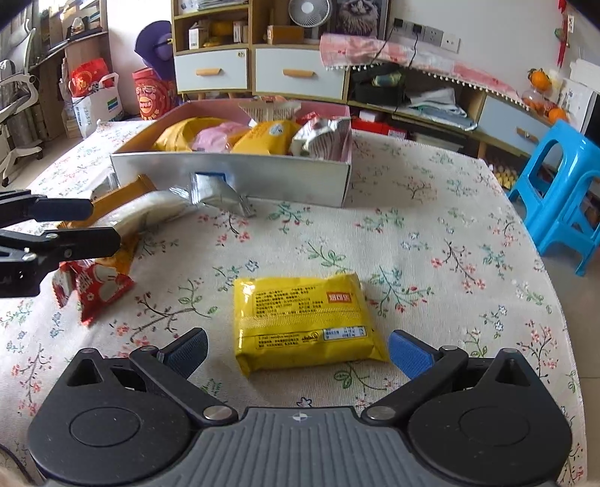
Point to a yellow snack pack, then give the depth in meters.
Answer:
(304, 322), 0.148 meters

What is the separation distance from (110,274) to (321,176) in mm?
185

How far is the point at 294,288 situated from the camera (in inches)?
6.36

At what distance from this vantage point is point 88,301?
0.488 feet

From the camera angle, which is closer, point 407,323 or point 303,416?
point 303,416

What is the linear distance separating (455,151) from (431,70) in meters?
0.370

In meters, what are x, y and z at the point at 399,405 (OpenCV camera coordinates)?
(0.024, 0.034, 0.058)

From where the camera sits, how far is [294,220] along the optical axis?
0.236 meters

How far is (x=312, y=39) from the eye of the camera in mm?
850

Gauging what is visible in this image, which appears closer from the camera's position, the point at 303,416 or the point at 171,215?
the point at 303,416

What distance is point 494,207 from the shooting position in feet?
0.936

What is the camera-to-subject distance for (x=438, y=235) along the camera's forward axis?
0.237 metres

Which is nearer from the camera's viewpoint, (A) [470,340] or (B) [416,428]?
(B) [416,428]

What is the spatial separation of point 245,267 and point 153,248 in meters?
0.082

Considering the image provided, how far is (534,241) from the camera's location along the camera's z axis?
714 mm

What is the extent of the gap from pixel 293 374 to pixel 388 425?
102 millimetres

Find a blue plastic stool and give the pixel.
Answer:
[563, 195]

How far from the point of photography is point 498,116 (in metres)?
0.777

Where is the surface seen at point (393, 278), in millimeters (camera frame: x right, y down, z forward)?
(68, 10, 199)

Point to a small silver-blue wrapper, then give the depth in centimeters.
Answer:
(221, 193), 21.7 centimeters
